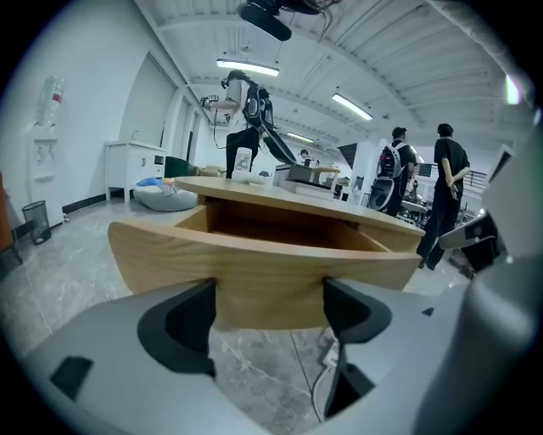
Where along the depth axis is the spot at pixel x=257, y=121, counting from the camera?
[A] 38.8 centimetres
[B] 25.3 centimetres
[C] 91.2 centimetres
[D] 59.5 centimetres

C

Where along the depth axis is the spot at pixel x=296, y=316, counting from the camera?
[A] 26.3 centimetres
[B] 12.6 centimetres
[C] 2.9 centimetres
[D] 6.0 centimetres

B

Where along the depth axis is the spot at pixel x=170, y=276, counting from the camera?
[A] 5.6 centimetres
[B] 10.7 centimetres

B

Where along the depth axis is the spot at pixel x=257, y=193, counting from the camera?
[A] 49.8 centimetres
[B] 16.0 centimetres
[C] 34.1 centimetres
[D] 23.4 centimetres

D

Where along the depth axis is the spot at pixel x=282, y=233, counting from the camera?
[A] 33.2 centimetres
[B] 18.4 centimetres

A

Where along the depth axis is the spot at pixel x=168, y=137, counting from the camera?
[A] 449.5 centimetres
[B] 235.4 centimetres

B

